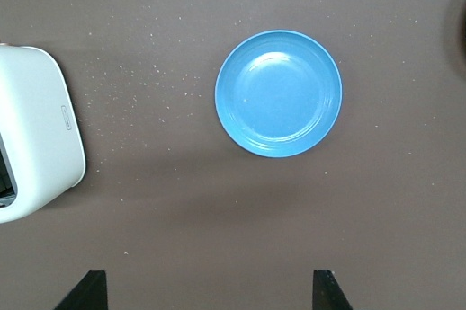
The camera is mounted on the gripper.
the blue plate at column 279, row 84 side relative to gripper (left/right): Right
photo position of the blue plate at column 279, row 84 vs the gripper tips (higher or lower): Higher
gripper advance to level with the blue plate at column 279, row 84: 401 mm
